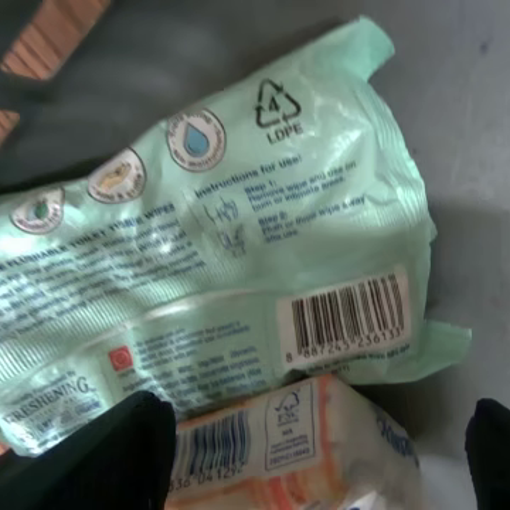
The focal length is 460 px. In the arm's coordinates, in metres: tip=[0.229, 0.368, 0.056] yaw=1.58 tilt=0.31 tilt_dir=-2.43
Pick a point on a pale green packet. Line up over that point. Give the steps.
Pale green packet: pixel (196, 274)
Going straight down, the gripper lands at: (312, 419)
Error right in the image ≈ -0.029 m
Error up in the image ≈ 0.027 m
Image right, in the arm's axes = (cos(yaw), sin(yaw)) = (cos(1.58), sin(1.58)) = (-0.009, 1.000)
Image up, in the arm's axes = (-sin(yaw), cos(yaw)) = (-1.000, -0.009)
Move = error right × image right + error up × image up = -0.029 × (-0.009, 1.000) + 0.027 × (-1.000, -0.009) = (-0.027, -0.029) m
Goal = tip + move = (0.229, 0.368) + (-0.027, -0.029) = (0.202, 0.339) m
Distance to move = √((-0.027)² + (-0.029)²) = 0.040 m
Lined up before the move (within 0.02 m)? 0.040 ≥ 0.02, so no
